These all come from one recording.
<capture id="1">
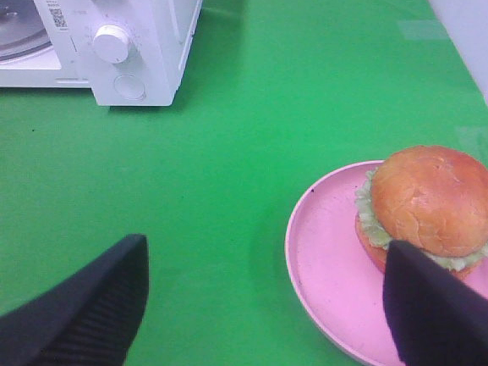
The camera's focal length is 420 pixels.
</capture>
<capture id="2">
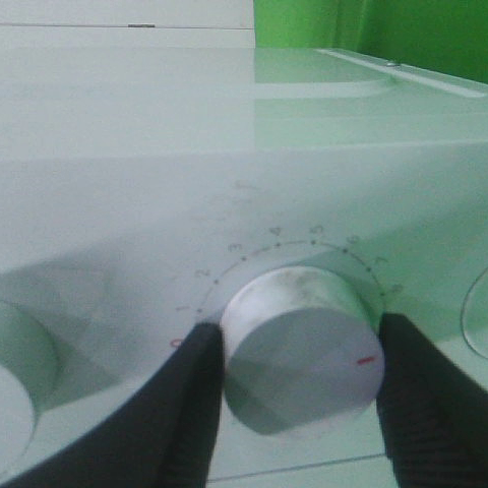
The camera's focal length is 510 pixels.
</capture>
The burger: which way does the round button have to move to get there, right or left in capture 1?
Right.
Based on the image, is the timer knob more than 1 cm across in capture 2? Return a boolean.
True
